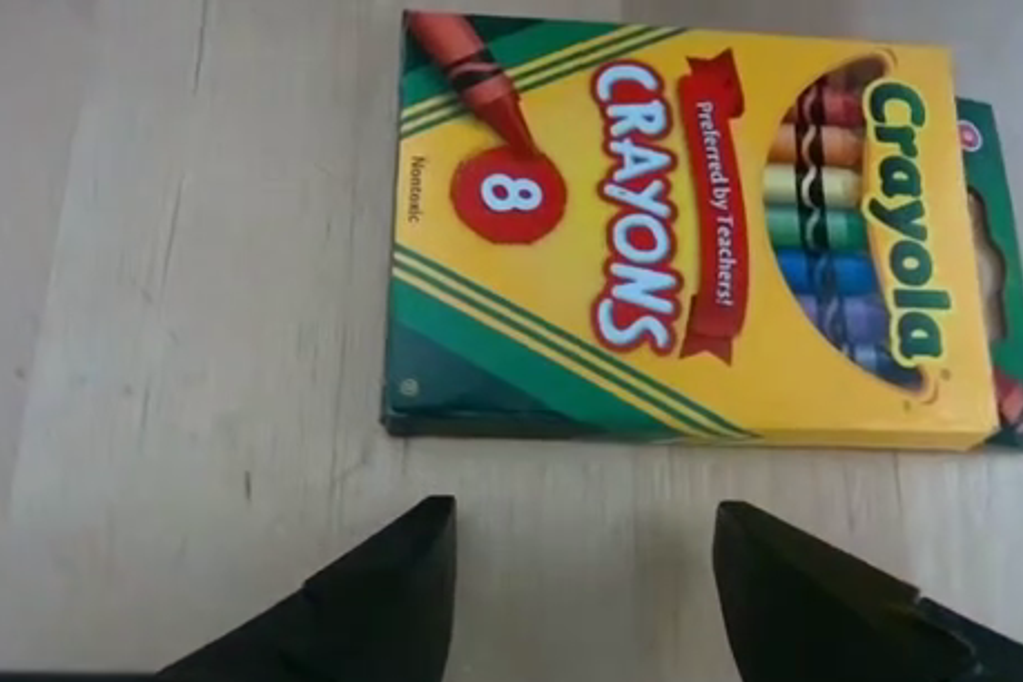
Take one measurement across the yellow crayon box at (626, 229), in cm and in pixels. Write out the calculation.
Real size ≈ 10.8 cm
Edge pixels: (392, 222), (1014, 242)
Size in the image = √((1014 - 392)² + (242 - 222)²) = 622 px
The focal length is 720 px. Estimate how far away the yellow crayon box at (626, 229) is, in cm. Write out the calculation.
Distance = focal length · real size / size in the image = 720 · 10.8 / 622 = 12.5 cm
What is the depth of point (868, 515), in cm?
11.6
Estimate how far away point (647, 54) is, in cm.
12.2
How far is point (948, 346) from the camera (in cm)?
11.7
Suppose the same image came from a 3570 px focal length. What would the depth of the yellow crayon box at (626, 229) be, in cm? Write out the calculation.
Distance = focal length · real size / size in the image = 3570 · 10.8 / 622 = 62.0 cm
